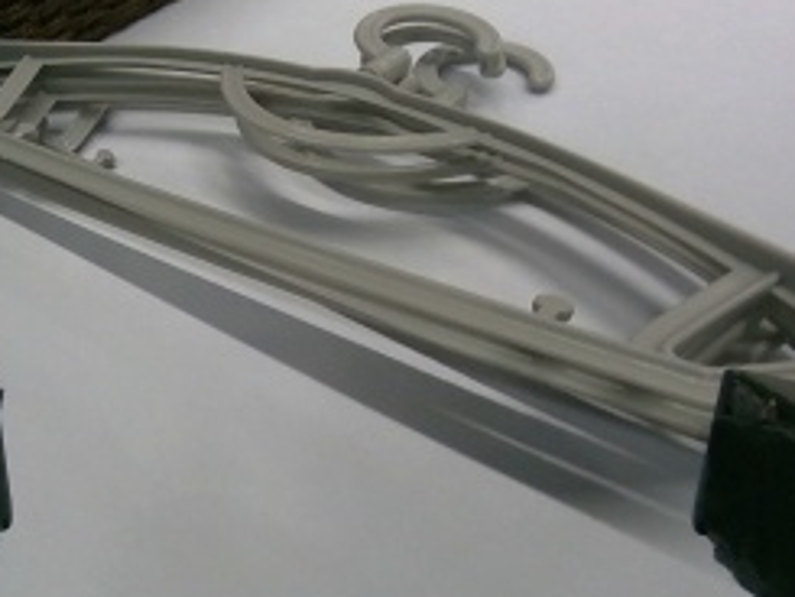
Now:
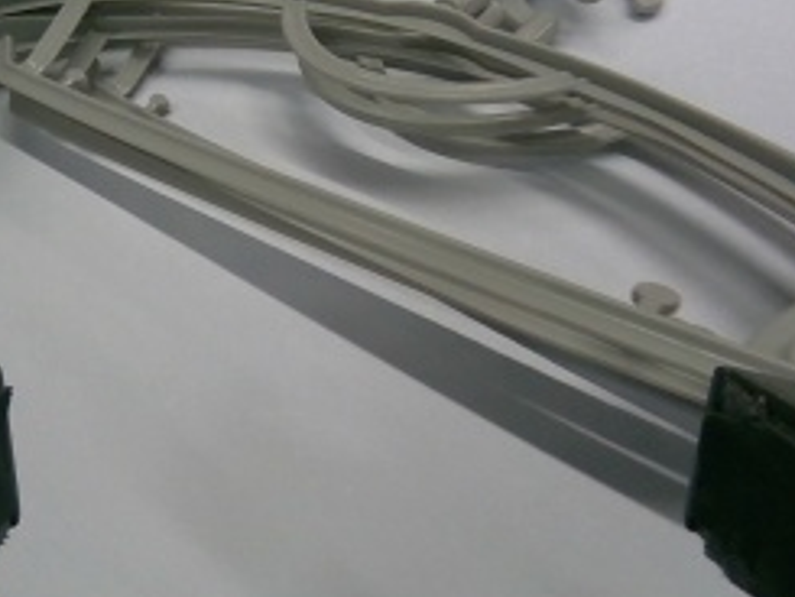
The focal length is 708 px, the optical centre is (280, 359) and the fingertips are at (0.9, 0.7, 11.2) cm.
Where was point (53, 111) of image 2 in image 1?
[4, 161]
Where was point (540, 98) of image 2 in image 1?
[450, 151]
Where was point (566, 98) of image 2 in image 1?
[473, 152]
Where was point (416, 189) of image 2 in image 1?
[346, 232]
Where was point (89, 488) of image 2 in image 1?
[39, 511]
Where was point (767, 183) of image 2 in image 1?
[640, 216]
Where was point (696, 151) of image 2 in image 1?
[583, 193]
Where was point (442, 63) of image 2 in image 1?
[366, 123]
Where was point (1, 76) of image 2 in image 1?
out of view
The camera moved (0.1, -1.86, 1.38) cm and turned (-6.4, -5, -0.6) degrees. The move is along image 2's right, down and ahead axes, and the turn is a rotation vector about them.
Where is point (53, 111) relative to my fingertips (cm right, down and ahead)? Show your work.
Same point in image 1: (4, 161)
Lens distortion: small
Without the rotation = (4, 161) rotated by (6.4, 5, 0.6) degrees = (67, 77)
Shift in y = 77 − 111 = -34 px
Pixels from centre = 77 − 359 = -282 px
Depth = (focal length × move down − pixels from centre × move ahead) ÷ shift = (708 × (-1.86) − (-282) × 1.38) ÷ (-34) = (-1316.88 − (-389.16)) ÷ (-34) = -927.72 ÷ (-34) = 27.3 cm
Right of the camera = (x − centre x) × depth ÷ focal length = (53 − 280) × 27.3 ÷ 708 = -8.8 cm
Down from the camera = (y − centre y) × depth ÷ focal length = (111 − 359) × 27.3 ÷ 708 = -9.6 cm
Offset = (right, down, depth) − fingertips = (-8.8, -9.6, 27.3) − (0.9, 0.7, 11.2) = (-9.7, -10.3, 16.1) cm
Would closing now pinch that exact spot? no
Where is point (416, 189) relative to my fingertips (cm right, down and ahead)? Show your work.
Same point in image 1: (346, 232)
Lens distortion: small
Without the rotation = (346, 232) rotated by (6.4, 5, 0.6) degrees = (414, 147)
Shift in y = 147 − 189 = -42 px
Pixels from centre = 147 − 359 = -212 px
Depth = (focal length × move down − pixels from centre × move ahead) ÷ shift = (708 × (-1.86) − (-212) × 1.38) ÷ (-42) = (-1316.88 − (-292.56)) ÷ (-42) = -1024.32 ÷ (-42) = 24.4 cm
Right of the camera = (x − centre x) × depth ÷ focal length = (416 − 280) × 24.4 ÷ 708 = 4.7 cm
Down from the camera = (y − centre y) × depth ÷ focal length = (189 − 359) × 24.4 ÷ 708 = -5.9 cm
Offset = (right, down, depth) − fingertips = (4.7, -5.9, 24.4) − (0.9, 0.7, 11.2) = (3.8, -6.6, 13.2) cm
Would closing now pinch that exact spot? no
